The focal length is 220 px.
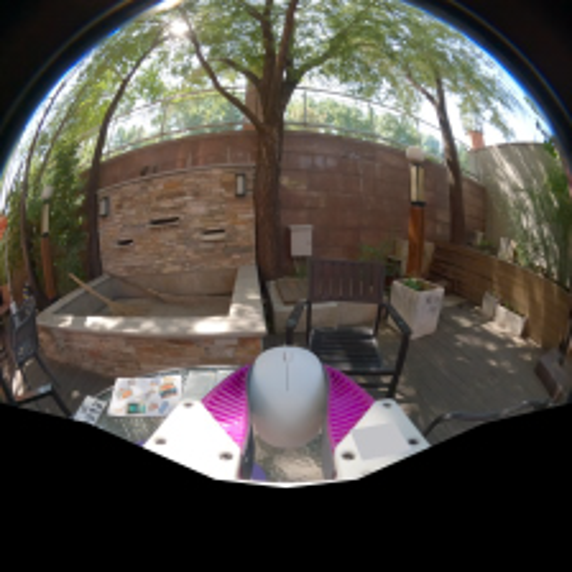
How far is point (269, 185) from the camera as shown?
270.9 centimetres

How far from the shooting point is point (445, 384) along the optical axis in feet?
4.186

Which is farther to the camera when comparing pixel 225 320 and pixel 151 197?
pixel 151 197

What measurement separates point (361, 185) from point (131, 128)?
4177 mm

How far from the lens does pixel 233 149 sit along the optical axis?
2798 mm

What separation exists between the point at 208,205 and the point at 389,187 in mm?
2978

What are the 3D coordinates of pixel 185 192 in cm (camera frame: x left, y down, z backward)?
(139.6, -127.6, -267.1)

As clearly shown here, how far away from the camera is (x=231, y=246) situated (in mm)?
2991

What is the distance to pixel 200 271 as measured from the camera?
3007 millimetres

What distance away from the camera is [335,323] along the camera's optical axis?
7.602 feet

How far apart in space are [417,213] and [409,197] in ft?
5.468

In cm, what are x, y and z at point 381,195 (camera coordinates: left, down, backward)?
(-163.1, -153.6, -335.5)

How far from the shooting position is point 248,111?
2.115 metres

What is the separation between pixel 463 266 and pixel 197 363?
397.1 centimetres

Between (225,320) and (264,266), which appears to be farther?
(264,266)

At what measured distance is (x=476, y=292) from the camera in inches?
101.96

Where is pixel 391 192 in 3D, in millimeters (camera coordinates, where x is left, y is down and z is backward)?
(-1850, -1619, -3362)

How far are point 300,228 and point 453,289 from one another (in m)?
2.903

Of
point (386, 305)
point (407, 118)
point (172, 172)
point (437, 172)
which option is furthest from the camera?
point (437, 172)

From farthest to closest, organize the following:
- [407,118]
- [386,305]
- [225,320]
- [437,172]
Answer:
[437,172] → [407,118] → [225,320] → [386,305]

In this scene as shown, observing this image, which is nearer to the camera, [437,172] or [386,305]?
[386,305]

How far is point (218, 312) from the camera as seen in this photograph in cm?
251.6

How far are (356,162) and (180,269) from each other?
126.76 inches
